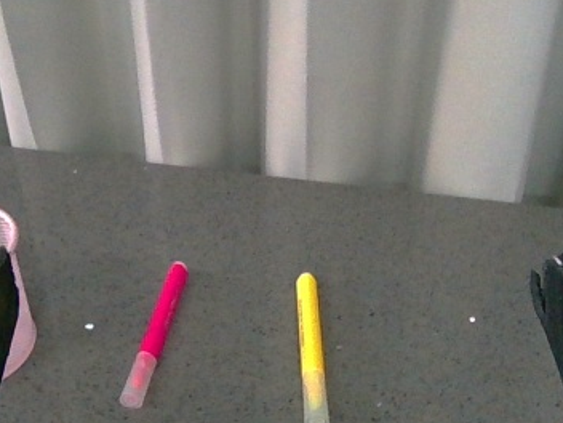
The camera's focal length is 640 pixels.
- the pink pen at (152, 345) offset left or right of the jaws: 0.053 metres left
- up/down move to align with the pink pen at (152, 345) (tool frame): 0.298 metres down
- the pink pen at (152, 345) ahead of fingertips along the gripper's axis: 0.245 metres
